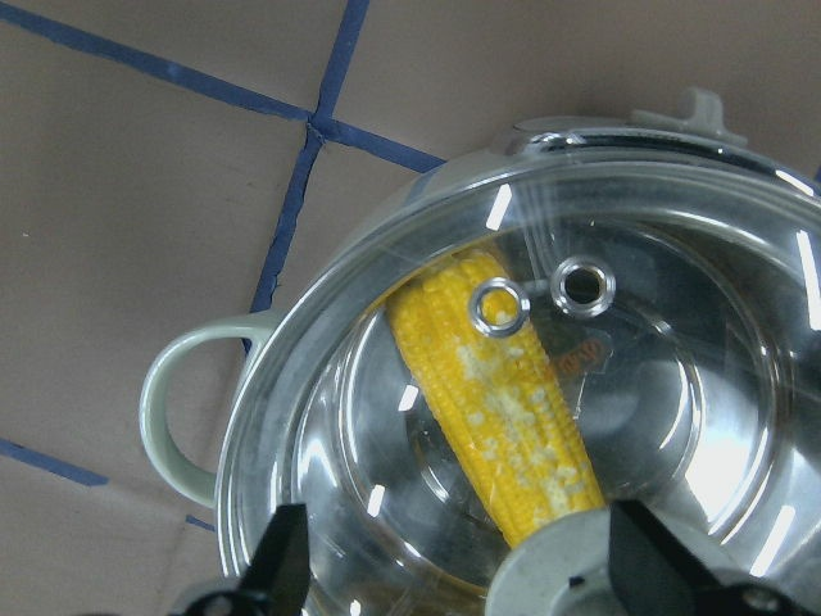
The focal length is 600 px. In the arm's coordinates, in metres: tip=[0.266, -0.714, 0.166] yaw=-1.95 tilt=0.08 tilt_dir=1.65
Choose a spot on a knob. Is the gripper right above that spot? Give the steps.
Knob: pixel (565, 565)
Where the gripper would land: (457, 438)
Gap right in the picture ≈ 0.027 m
Gap up in the picture ≈ -0.004 m
Picture right, in the arm's axes = (cos(yaw), sin(yaw)) = (cos(-1.95), sin(-1.95)) = (-0.370, -0.929)
Picture up, in the arm's axes = (-sin(yaw), cos(yaw)) = (0.929, -0.370)
Move = gap right · picture right + gap up · picture up = 0.027 · (-0.370, -0.929) + (-0.004) · (0.929, -0.370) = (-0.014, -0.024) m
Goal = tip + move = (0.266, -0.714) + (-0.014, -0.024) = (0.252, -0.738) m
Distance to move = √((-0.014)² + (-0.024)²) = 0.028 m
Lined up (within 0.02 m)? 0.028 ≥ 0.02, so no
